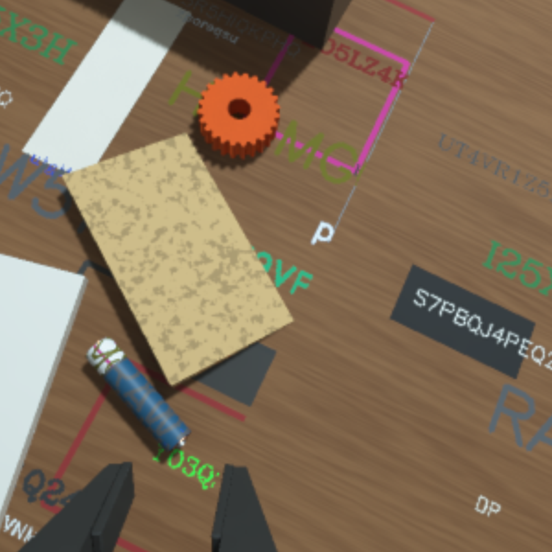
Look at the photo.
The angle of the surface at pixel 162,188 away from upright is 78 degrees.
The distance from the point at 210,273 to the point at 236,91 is 7 cm.
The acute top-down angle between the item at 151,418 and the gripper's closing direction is 46 degrees.
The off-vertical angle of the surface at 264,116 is 89 degrees.
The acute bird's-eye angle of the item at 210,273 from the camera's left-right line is 60 degrees.
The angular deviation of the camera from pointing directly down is 15 degrees.
